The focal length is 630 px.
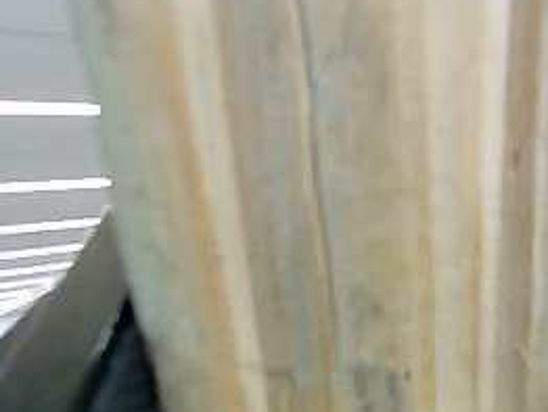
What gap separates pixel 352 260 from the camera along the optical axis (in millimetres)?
61

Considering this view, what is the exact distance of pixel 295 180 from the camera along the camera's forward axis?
2.41 inches

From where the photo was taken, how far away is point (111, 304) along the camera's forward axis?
0.069 m

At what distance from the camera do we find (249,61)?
6.1cm

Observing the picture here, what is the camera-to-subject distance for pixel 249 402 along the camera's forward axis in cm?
6.9

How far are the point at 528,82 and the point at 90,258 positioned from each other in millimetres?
51

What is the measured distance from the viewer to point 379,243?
0.060 meters

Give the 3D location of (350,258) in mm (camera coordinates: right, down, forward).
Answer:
(7, 5, 61)

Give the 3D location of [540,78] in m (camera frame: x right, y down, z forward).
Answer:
(0.025, -0.012, 0.056)

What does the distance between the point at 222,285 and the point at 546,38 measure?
3.9 centimetres

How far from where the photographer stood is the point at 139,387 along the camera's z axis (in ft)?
0.224

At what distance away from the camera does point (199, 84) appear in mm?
63

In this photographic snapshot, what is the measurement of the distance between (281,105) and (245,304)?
0.020m

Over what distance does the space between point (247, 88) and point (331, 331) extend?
0.025 metres

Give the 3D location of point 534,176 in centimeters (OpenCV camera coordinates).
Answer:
(2.4, -0.3, 5.7)

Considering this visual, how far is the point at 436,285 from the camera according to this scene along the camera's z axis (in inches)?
2.37
